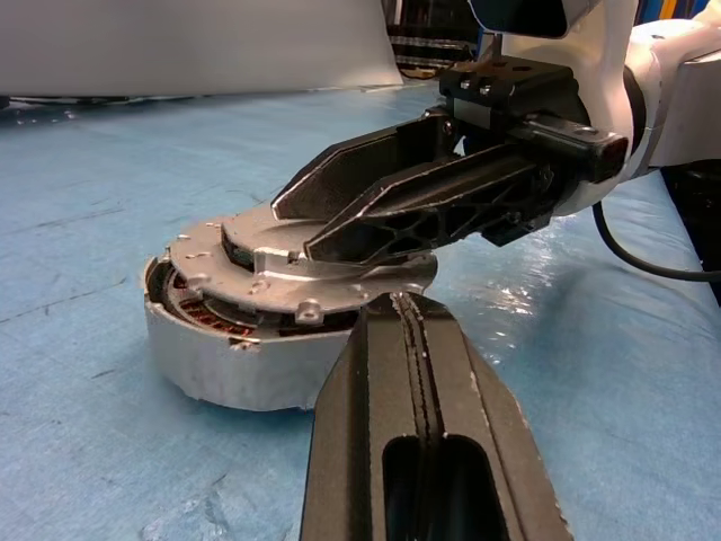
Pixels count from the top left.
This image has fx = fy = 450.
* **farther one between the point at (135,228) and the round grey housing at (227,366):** point at (135,228)
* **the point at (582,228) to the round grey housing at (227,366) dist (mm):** 286
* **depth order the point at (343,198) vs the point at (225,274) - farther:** point at (343,198)
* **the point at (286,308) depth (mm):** 120
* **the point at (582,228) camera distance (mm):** 318
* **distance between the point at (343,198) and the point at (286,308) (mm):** 57
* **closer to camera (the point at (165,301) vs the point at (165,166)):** point at (165,301)
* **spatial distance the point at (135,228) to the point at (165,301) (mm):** 157
